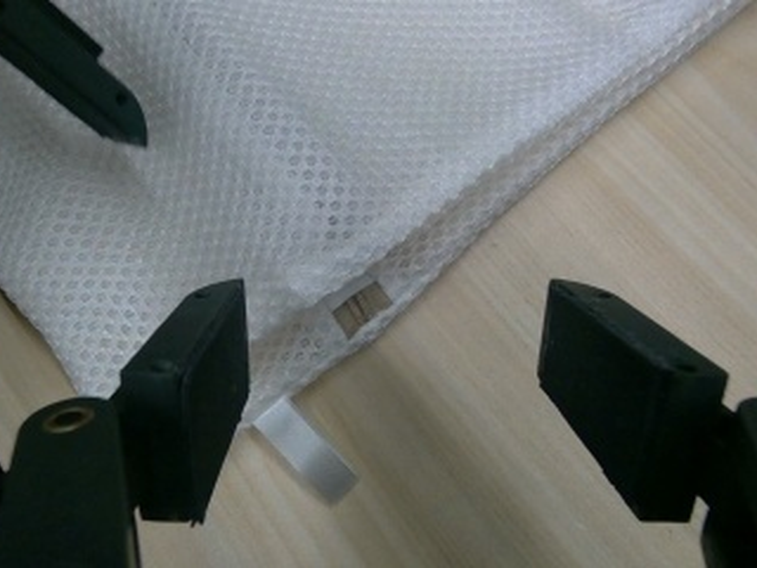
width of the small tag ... 11 mm
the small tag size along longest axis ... 30 mm
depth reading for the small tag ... 140 mm
